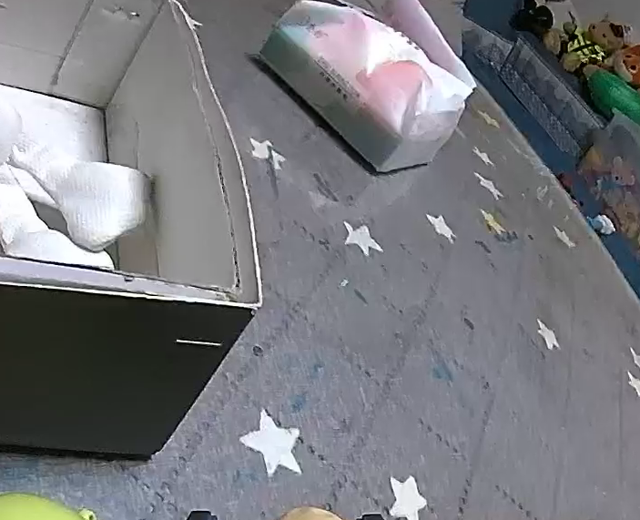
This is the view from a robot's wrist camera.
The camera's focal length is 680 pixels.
> What's the distance to point 232,445 from the camera position (inches)?
8.7 inches
> quick q: point 356,219 farther from cam than point 632,251?
no
> Need to know the nearer one: point 193,300 or point 316,173.
point 193,300
> Camera-to-point 194,176 range (inches)?
8.3 inches
> Is point 101,484 more than 3 inches from where the picture was taken?
yes
> Between point 232,445 and point 316,173, what's the distance (inches)?
7.8 inches
> How far is point 356,219 away from point 193,300 (inches)?
9.0 inches
